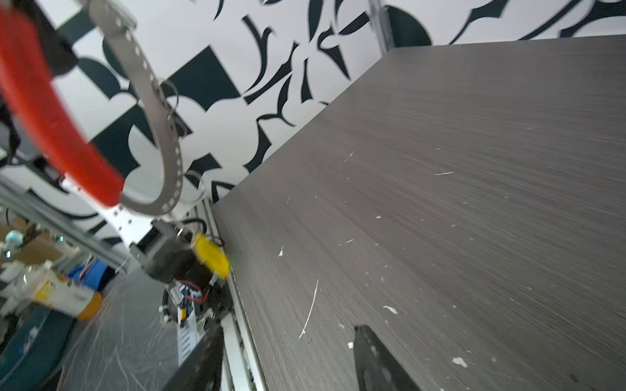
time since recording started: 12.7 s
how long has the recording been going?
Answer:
it's been going for 12.7 seconds.
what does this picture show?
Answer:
a mostly bare, scuffed grey wood-grain surface seen from a gripper's camera, with blurry red and yellow equipment on the left and a black and white patterned backdrop.
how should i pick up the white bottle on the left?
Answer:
upright, gripping around its body
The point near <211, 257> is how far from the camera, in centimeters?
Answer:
42.2 cm.
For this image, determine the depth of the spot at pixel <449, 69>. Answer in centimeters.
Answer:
57.2 cm.
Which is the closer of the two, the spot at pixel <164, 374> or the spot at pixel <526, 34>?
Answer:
The spot at pixel <164, 374>.
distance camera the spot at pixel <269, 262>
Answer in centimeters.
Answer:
42.9 cm.
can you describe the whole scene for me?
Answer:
a gripper's two dark fingertips poke in at the bottom, over a grey wood-grain surface with scratches and pale specks. on the left there's blurry equipment with a curved red part, a yellow piece and some wires, plus a white bottle among other clutter. behind it all is a white backdrop with bold dark shapes.
